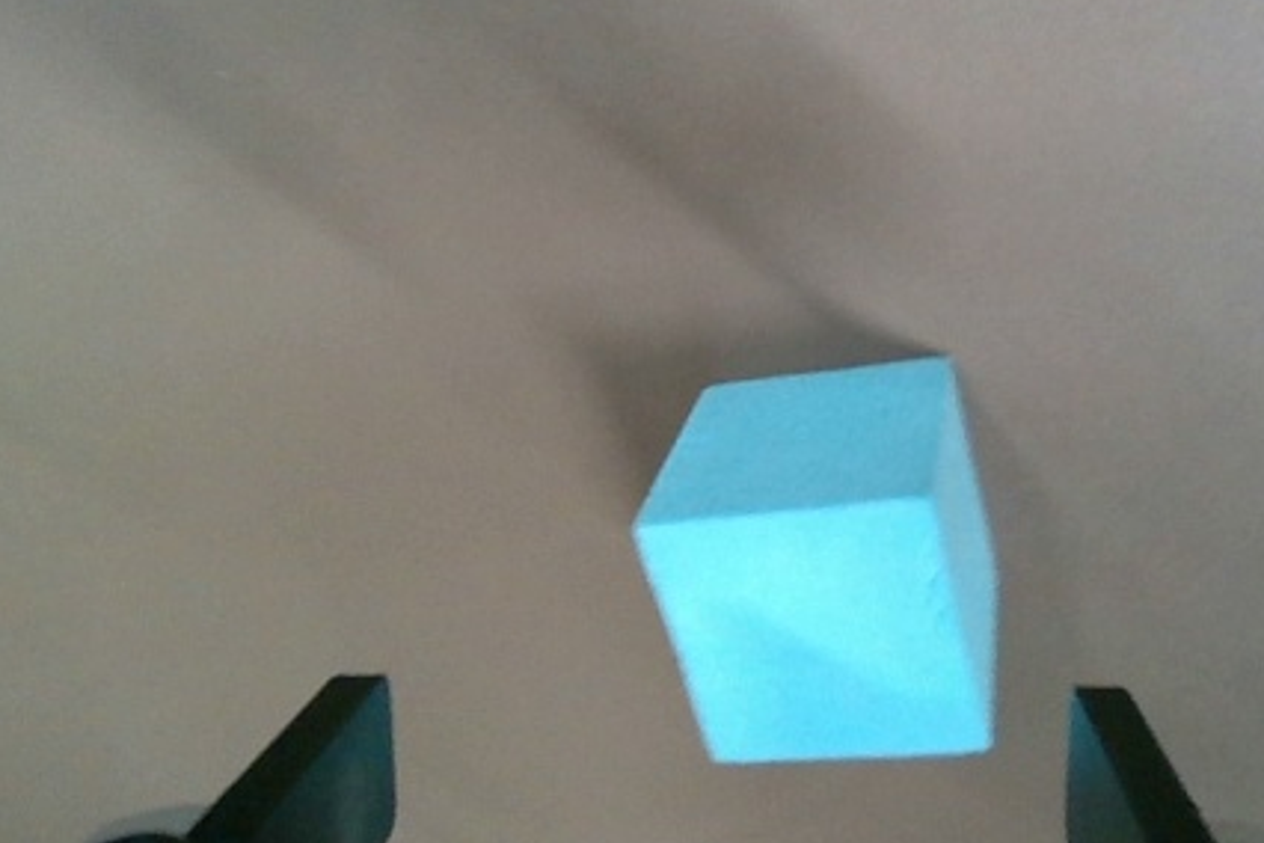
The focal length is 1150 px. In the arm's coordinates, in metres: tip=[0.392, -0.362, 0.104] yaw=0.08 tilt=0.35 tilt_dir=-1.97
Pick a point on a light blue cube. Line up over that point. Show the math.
Light blue cube: at (826, 565)
Going straight down, the gripper lands at: (797, 530)
Error right in the image ≈ 0.005 m
Error up in the image ≈ -0.007 m
Image right, in the arm's axes = (cos(yaw), sin(yaw)) = (cos(0.08), sin(0.08)) = (0.997, 0.080)
Image up, in the arm's axes = (-sin(yaw), cos(yaw)) = (-0.080, 0.997)
Move = error right × image right + error up × image up = 0.005 × (0.997, 0.080) + (-0.007) × (-0.080, 0.997) = (0.006, -0.007) m
Target = tip + move = (0.392, -0.362) + (0.006, -0.007) = (0.398, -0.369) m
Length of the move = √(0.006² + (-0.007)²) = 0.009 m
Lined up already (within 0.02 m)? 0.009 < 0.02, so yes
